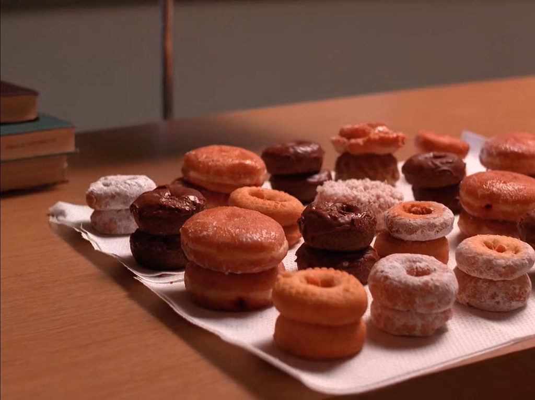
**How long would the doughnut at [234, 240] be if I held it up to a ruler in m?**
approximately 0.096 metres

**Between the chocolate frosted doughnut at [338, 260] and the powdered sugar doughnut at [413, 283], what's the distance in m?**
approximately 0.123 metres

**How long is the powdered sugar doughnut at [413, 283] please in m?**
approximately 0.077 metres

